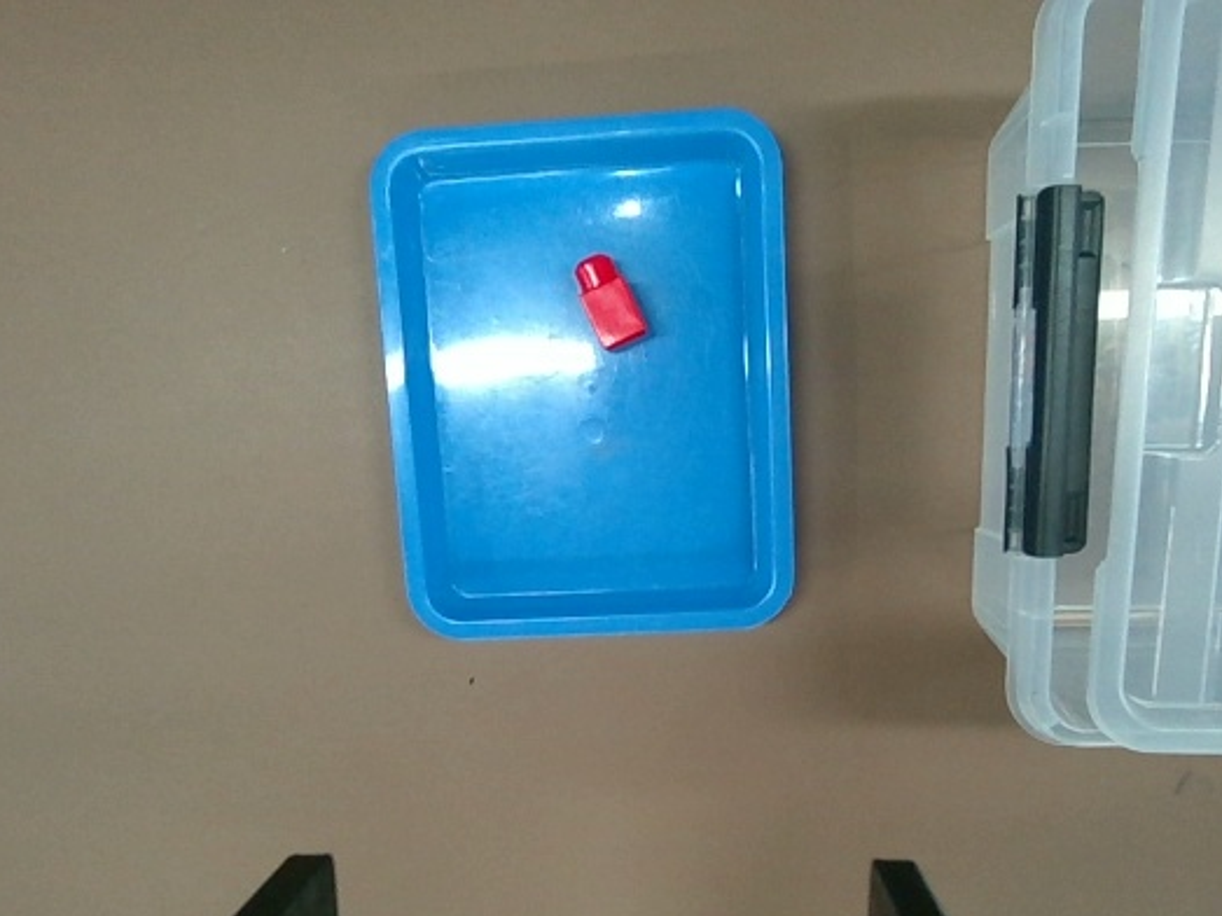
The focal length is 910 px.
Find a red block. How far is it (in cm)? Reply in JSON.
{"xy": [613, 302], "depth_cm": 58.6}
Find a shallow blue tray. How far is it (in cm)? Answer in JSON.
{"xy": [582, 517], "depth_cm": 63.7}
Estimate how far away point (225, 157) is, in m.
0.605
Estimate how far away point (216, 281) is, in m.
0.619
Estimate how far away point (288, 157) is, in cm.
60.4
